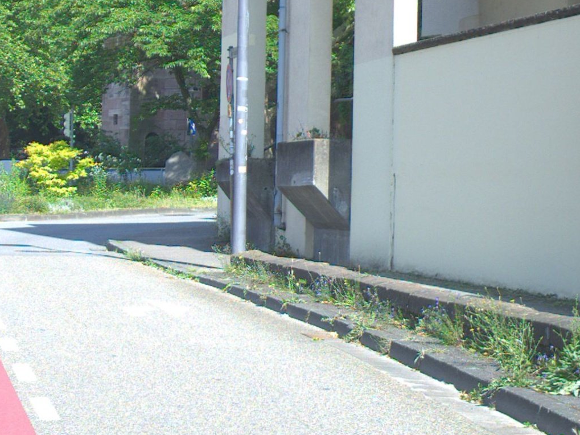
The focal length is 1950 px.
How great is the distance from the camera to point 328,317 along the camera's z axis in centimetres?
1806

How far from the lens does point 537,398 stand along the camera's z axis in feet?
38.9

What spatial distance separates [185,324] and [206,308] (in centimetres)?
179

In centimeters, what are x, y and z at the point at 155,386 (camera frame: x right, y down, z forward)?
(-91, 113, 1317)

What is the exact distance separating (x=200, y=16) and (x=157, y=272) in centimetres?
2344

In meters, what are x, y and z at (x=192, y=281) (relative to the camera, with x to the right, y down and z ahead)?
(-1.20, 0.79, 24.08)

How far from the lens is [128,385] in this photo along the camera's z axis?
43.2ft

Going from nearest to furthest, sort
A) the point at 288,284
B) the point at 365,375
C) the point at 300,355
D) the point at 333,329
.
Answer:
the point at 365,375, the point at 300,355, the point at 333,329, the point at 288,284

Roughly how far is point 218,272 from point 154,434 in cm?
1388

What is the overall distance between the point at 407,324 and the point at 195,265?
33.3 feet

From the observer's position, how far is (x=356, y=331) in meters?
17.0

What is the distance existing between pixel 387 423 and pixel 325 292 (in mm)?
8491

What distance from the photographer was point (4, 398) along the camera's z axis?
12.3 meters

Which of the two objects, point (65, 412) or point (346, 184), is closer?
point (65, 412)

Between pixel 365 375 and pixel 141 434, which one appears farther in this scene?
pixel 365 375

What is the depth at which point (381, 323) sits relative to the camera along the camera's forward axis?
1629cm

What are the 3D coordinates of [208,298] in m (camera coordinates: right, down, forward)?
(-0.88, 0.86, 21.01)

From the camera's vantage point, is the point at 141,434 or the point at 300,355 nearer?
the point at 141,434

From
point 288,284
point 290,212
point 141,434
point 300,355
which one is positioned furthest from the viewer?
point 290,212

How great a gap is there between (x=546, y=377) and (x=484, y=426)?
1.15 meters

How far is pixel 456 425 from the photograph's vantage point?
37.5 ft

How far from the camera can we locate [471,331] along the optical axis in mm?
14837

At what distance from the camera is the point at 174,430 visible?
1101 cm
